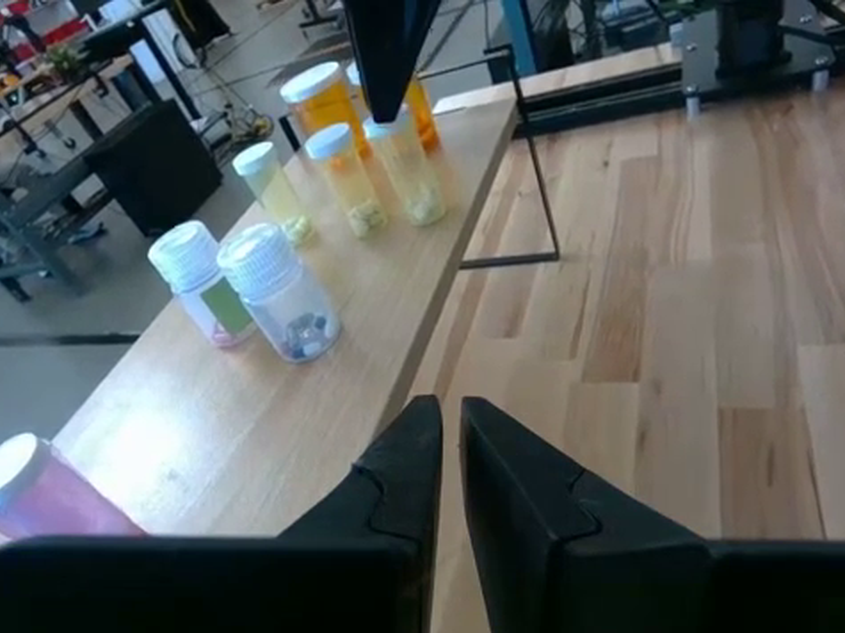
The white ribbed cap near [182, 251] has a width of 3.1cm.
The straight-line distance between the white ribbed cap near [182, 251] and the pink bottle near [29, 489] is 12.9cm.
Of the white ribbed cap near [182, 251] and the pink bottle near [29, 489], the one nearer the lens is the pink bottle.
